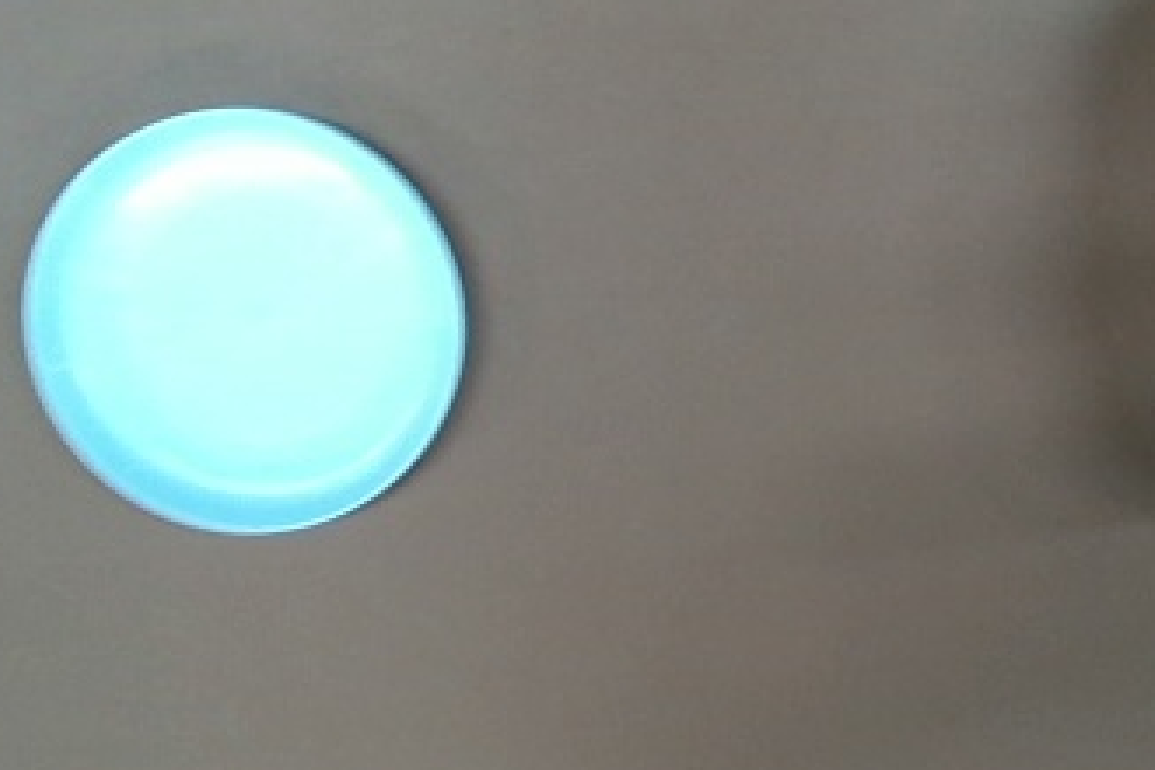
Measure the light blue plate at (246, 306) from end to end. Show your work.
True size ≈ 18.6 cm
Endpoints: (26, 322), (463, 322)
Size in the image = 463 − 26 = 437 px
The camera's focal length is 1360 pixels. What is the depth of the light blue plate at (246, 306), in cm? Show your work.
Distance = focal length × true size / size in the image = 1360 × 18.6 / 437 = 57.9 cm
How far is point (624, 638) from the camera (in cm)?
64.2
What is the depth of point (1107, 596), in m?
0.658
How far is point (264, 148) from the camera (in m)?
0.580
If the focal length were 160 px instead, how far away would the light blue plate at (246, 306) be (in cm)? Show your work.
Distance = focal length × true size / size in the image = 160 × 18.6 / 437 = 6.8 cm
